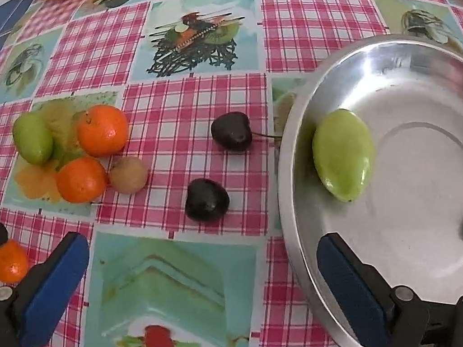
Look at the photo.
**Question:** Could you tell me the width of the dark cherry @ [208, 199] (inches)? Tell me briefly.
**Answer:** Width-wise, the dark cherry @ [208, 199] comes in at 1.0 inches.

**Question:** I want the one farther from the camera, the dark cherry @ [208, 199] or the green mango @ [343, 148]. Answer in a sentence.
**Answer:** Of the two, the dark cherry @ [208, 199] and the green mango @ [343, 148], the farther is the dark cherry.

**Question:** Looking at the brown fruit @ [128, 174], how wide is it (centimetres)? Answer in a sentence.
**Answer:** The width across the brown fruit @ [128, 174] works out to 2.4 centimetres.

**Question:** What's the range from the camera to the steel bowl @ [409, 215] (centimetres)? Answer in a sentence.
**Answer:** The camera is separated from the steel bowl @ [409, 215] by 14.1 centimetres.

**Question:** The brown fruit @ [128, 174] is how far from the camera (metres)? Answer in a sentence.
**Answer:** The estimated depth of the brown fruit @ [128, 174] from the camera is 0.176 metres.

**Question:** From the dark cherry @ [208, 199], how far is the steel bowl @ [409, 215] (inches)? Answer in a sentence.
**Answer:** The estimated distance from the steel bowl @ [409, 215] to the dark cherry @ [208, 199] is 5.3 inches.

